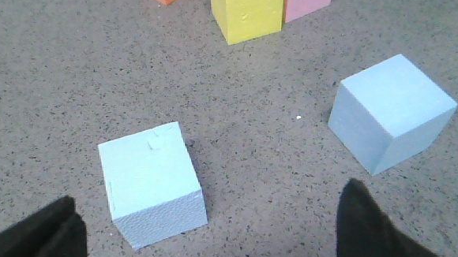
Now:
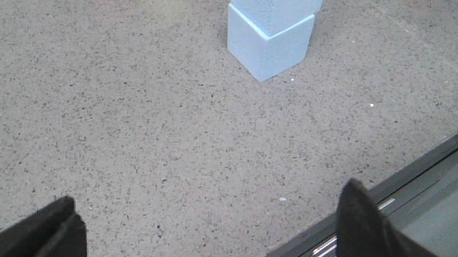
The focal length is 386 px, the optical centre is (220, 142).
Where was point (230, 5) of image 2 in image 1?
[342, 82]
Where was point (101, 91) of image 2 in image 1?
hidden
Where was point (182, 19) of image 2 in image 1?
[271, 82]
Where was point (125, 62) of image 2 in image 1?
[205, 136]
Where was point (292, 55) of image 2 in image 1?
[418, 146]
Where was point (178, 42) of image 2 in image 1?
[267, 112]
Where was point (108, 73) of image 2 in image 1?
hidden
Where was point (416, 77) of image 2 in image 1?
out of view
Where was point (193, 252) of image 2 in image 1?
out of view
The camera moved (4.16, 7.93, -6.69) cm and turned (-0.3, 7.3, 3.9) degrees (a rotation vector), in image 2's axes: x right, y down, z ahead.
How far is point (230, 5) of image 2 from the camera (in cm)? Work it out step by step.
Match in image 1: (342, 82)
Lens distortion: small
With the camera's turn undone = (342, 82) rotated by (0.3, -7.3, -3.9) degrees = (286, 76)
Disparity in y = 76 - 5 = 71 px
Pixels from centre = 76 - 142 = -66 px
Depth = (focal length * move down - pixels from centre * move ahead) / disparity = (386 * 7.93 - (-66) * (-6.69)) / 71 = (3060.98 - 441.54) / 71 = 2619.44 / 71 = 36.9 cm
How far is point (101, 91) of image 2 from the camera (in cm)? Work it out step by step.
Match in image 1: hidden, so can't triangulate
Depth ≈ 38.8 cm
